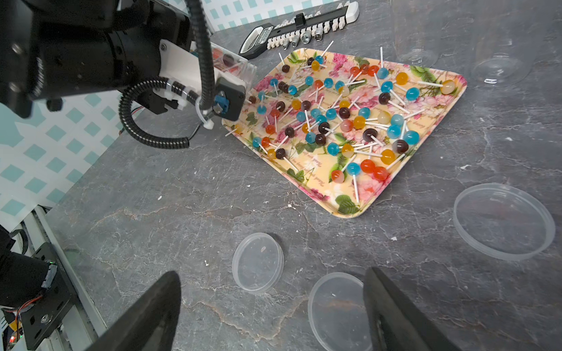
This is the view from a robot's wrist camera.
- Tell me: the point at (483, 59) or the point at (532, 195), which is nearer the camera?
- the point at (532, 195)
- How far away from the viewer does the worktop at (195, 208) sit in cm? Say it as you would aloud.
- thirty-three centimetres
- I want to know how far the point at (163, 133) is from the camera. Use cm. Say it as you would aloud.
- fifty centimetres
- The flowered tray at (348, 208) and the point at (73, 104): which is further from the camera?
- the point at (73, 104)
